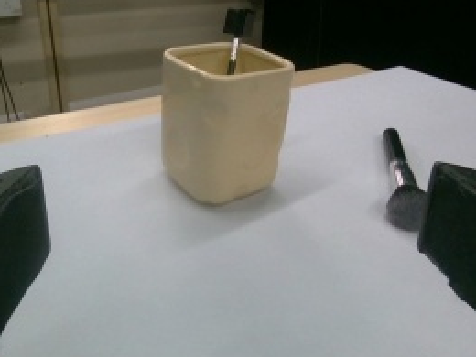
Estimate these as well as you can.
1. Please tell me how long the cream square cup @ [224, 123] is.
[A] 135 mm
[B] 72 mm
A
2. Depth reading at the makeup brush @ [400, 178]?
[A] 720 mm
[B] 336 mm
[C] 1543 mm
B
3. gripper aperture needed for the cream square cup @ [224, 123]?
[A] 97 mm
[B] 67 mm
A
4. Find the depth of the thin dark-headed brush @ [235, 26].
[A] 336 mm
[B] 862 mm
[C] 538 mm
A
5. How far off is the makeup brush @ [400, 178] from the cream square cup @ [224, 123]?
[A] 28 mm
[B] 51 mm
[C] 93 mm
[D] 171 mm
D
